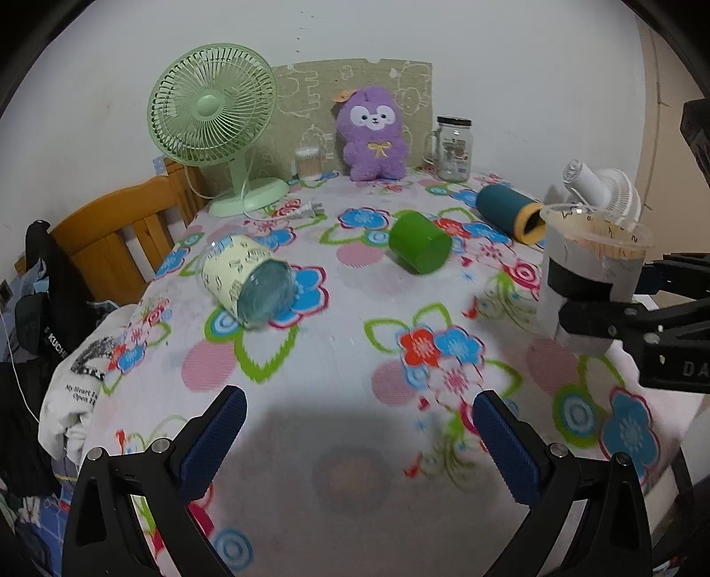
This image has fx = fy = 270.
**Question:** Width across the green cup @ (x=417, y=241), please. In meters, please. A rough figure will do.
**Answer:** I'd put it at 0.06 meters.

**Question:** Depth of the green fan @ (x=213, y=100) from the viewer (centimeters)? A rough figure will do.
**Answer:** Depth: 27 centimeters.

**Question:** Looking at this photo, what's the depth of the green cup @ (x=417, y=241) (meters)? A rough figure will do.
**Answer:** Somewhere near 0.25 meters.

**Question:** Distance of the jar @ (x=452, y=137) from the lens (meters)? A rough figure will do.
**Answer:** Its depth is about 0.44 meters.

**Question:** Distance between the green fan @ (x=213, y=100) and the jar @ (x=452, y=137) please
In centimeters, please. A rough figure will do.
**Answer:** Best guess: 44 centimeters.

